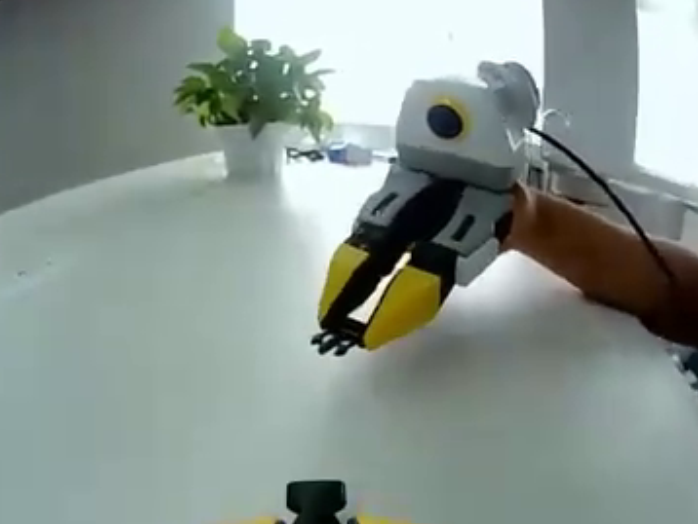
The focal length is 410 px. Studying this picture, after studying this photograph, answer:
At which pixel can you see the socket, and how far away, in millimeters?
(316,513), 114 millimeters

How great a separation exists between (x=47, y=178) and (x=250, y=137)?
273.3cm

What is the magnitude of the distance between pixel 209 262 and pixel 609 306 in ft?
1.247

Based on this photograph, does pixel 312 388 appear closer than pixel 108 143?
Yes

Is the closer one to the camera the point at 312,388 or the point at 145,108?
the point at 312,388

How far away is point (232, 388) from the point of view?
0.662 ft

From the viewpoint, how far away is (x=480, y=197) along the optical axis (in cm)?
24.6

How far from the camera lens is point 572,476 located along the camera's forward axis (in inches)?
5.85

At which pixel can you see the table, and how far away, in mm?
[14, 404], 167 mm

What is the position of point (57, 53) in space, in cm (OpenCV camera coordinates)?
(-201.1, -164.2, 217.9)

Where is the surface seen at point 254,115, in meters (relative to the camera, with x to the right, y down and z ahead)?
(-0.185, -0.306, 0.801)

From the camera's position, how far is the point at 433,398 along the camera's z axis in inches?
7.96

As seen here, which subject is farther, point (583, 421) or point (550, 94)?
point (550, 94)

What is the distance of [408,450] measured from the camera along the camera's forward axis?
0.544 feet

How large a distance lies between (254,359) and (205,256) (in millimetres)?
201

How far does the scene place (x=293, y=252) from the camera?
41.1cm

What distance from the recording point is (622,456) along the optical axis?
0.157 m

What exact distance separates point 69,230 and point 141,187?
360 millimetres

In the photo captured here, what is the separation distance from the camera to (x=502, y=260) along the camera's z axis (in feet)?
1.391
